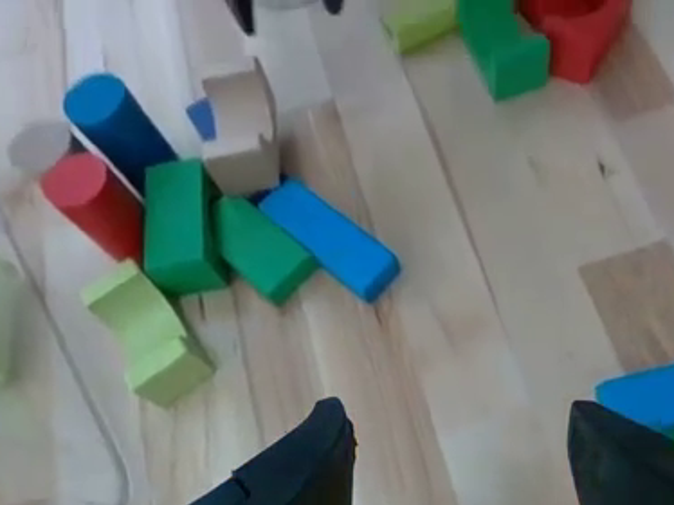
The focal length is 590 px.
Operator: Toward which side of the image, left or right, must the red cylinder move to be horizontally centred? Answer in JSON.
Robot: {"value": "right"}
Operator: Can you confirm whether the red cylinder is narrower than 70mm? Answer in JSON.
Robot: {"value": true}
